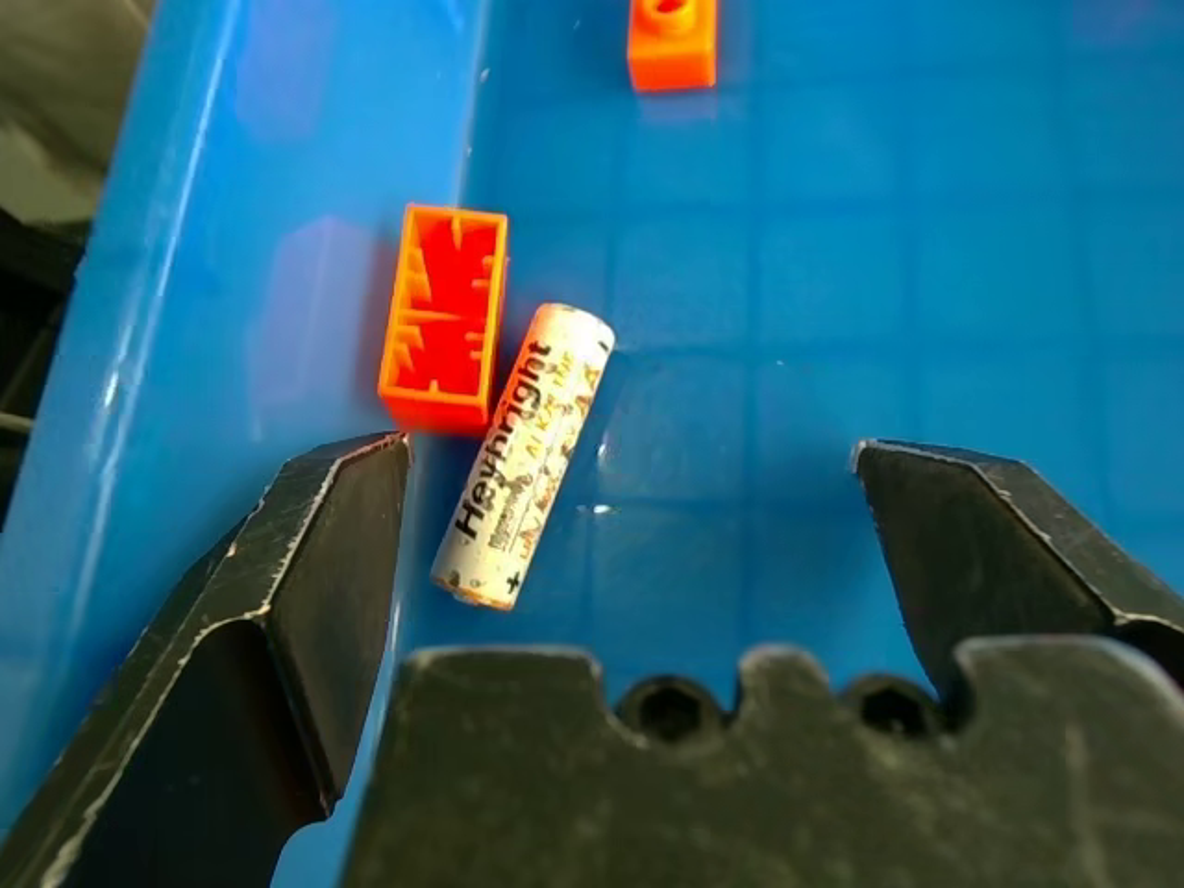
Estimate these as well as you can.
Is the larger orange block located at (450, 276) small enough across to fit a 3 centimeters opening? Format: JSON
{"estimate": true}

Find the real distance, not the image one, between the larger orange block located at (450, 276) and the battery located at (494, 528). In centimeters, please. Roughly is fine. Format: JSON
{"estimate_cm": 4}

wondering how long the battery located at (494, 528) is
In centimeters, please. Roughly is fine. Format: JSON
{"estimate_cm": 5}

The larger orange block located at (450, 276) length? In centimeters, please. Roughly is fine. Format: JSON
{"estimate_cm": 3}

